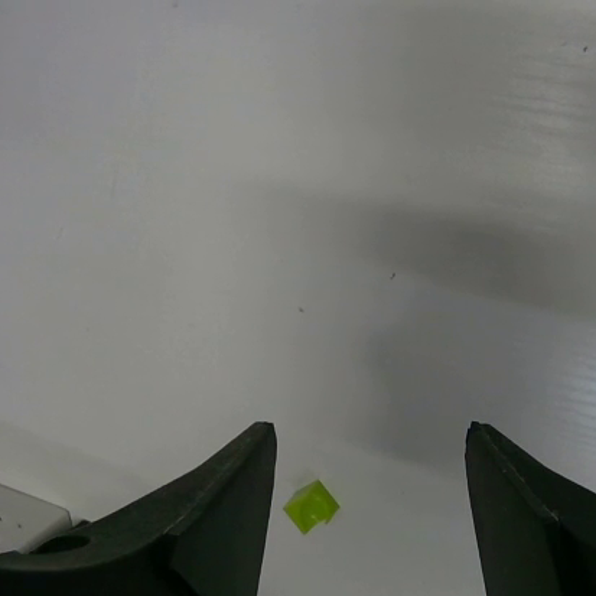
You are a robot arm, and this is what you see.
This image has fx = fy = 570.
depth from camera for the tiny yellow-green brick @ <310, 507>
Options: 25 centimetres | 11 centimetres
25 centimetres
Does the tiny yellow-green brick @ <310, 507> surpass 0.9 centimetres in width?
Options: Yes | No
Yes
